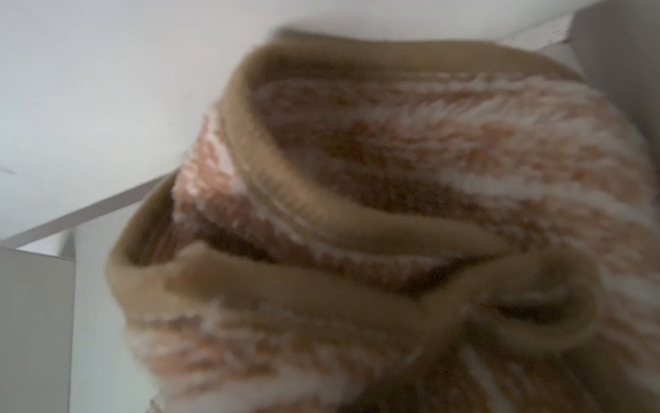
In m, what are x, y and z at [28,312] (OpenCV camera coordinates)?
(-0.099, 0.032, 0.124)

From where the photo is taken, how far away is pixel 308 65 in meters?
0.061

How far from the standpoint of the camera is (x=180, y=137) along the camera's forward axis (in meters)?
0.083

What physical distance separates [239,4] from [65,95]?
3.5 centimetres

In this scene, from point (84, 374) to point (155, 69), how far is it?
11.7 cm

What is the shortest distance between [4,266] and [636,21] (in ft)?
0.563

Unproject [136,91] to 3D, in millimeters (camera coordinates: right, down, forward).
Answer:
(-34, -19, 65)

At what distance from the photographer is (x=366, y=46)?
0.064m

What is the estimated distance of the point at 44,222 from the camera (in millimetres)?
118

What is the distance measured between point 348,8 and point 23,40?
46 millimetres

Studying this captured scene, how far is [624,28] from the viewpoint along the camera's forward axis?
2.80 inches

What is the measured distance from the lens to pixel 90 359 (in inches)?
5.24

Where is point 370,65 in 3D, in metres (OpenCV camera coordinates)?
(0.007, -0.022, 0.064)

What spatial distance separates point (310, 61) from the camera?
6.1 centimetres

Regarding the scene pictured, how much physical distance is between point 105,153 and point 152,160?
0.035 ft

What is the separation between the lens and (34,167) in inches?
3.36

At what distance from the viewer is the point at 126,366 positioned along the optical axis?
129mm
